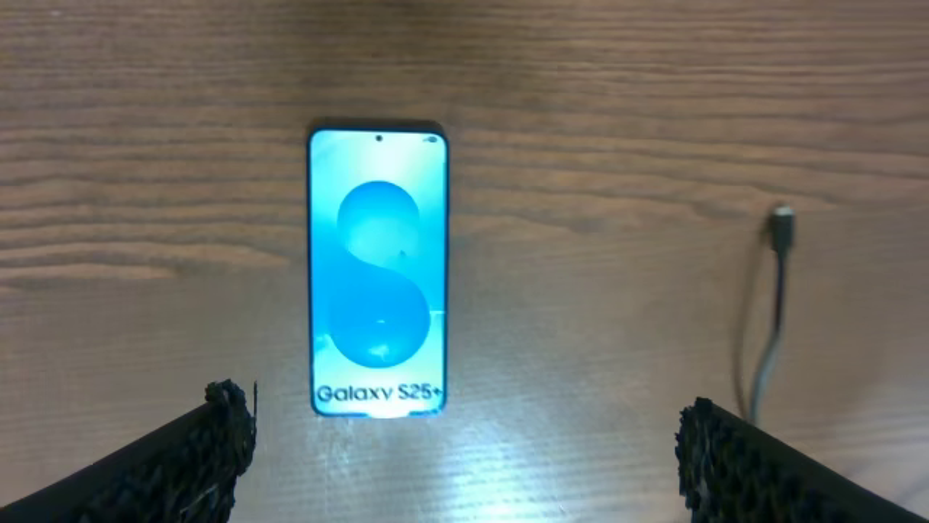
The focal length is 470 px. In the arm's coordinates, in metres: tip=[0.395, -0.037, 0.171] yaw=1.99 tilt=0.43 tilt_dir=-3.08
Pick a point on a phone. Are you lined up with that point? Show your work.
Phone: pixel (379, 160)
Going straight down, the gripper lands at: (418, 306)
Gap right in the image ~ -0.021 m
Gap up in the image ~ 0.079 m
Image right, in the arm's axes = (cos(yaw), sin(yaw)) = (cos(1.99), sin(1.99)) = (-0.407, 0.913)
Image up, in the arm's axes = (-sin(yaw), cos(yaw)) = (-0.913, -0.407)
Move = gap right * image right + gap up * image up = -0.021 * (-0.407, 0.913) + 0.079 * (-0.913, -0.407) = (-0.064, -0.051) m
Goal = tip + move = (0.395, -0.037) + (-0.064, -0.051) = (0.331, -0.088) m
Distance to move = sqrt((-0.064)**2 + (-0.051)**2) = 0.082 m
Lined up (within 0.02 m)? 0.082 >= 0.02, so no
